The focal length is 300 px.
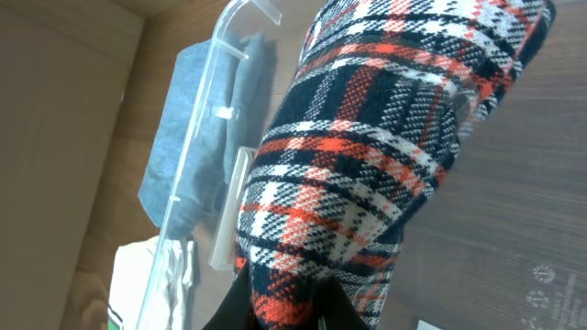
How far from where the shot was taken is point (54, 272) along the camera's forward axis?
629 mm

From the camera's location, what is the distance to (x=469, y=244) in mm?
199

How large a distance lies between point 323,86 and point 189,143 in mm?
129

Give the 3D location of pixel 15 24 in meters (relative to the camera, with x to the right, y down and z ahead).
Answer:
(-0.494, -0.250, 0.531)

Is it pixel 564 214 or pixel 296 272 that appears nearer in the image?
pixel 296 272

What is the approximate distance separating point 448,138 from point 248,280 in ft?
0.21

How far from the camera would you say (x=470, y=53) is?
0.08 metres

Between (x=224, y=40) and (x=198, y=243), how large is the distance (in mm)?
274

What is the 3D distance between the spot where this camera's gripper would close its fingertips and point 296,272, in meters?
0.03

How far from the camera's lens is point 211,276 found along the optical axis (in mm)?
355

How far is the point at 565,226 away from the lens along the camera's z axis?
6.75 inches

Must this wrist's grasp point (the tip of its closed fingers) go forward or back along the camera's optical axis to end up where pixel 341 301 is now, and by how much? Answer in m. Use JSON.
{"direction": "back", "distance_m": 0.029}

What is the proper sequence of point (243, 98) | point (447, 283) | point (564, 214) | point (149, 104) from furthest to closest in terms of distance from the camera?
1. point (149, 104)
2. point (243, 98)
3. point (447, 283)
4. point (564, 214)

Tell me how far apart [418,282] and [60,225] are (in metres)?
0.71

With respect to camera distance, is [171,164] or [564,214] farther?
[171,164]

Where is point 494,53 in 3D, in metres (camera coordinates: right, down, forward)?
(0.055, -0.030, 0.079)

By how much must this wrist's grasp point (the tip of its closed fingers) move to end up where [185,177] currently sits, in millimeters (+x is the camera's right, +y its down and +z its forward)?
(-68, -26, 98)

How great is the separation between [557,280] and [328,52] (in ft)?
0.62

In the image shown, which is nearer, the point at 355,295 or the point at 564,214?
the point at 355,295

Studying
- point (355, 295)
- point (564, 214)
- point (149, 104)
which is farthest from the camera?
point (149, 104)

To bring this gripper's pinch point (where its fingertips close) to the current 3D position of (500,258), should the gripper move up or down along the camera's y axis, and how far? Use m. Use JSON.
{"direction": "down", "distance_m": 0.026}

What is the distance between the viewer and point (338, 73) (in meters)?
0.09

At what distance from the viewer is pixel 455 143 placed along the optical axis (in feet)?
0.27

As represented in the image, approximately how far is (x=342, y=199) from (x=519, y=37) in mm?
67

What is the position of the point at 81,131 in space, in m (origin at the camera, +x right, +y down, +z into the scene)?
(-0.441, -0.068, 0.621)

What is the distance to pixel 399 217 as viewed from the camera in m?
0.08

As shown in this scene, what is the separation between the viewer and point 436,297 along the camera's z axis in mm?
205
